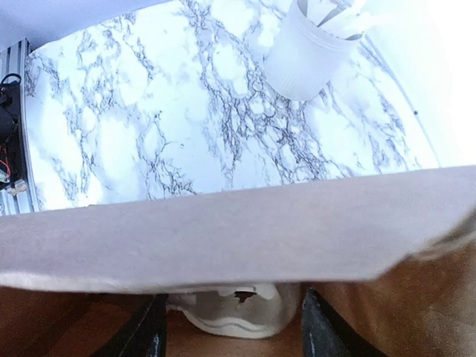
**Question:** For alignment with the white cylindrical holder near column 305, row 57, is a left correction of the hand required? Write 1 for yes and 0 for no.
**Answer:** 0

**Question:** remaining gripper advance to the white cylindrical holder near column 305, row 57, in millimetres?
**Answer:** 279mm

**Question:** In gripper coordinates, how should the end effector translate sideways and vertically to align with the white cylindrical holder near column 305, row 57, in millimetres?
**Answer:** right: 97mm, up: 95mm

